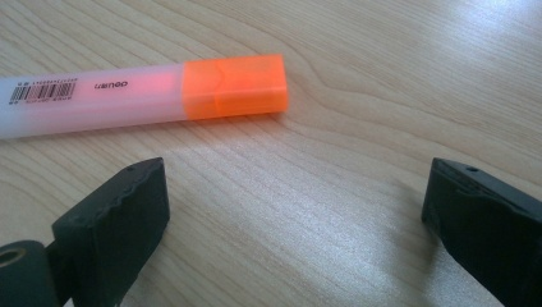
> What distance separates the surface at (x=400, y=175) from the camera? No need to be exact.
about 11cm
> What's the length of the vector from the surface at (x=88, y=173) to the surface at (x=239, y=189)? No need to be exact.
about 6cm
> what depth is the surface at (x=239, y=189) at
No need to be exact.
about 10cm
> Find the real distance, not the image one, between the surface at (x=192, y=125) and the surface at (x=234, y=165). No need to be exact.
about 3cm
> Depth of the surface at (x=234, y=165) from the viewer? No need to be exact.
about 11cm
